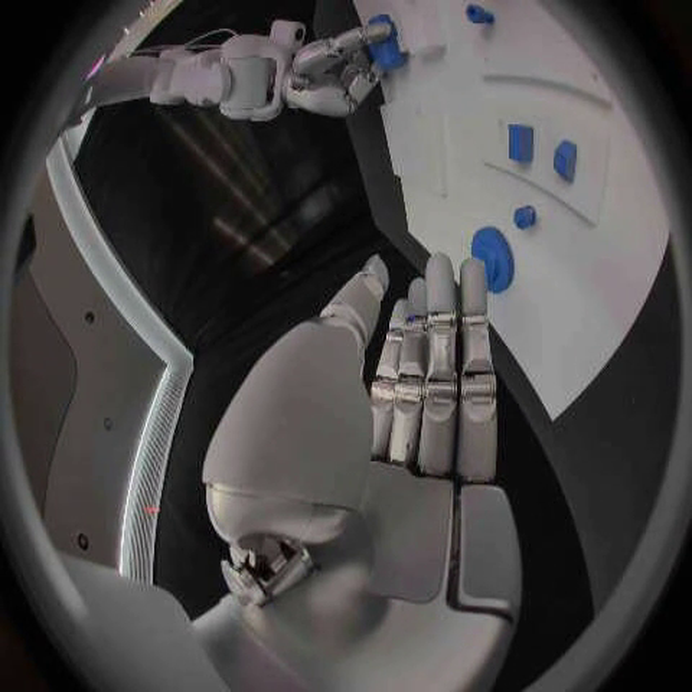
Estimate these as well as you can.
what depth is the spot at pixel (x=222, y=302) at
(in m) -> Somewhere near 1.21 m.
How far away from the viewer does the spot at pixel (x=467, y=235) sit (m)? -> Roughly 0.21 m from the viewpoint.
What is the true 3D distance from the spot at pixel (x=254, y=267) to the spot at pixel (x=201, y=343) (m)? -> Roughly 0.84 m.
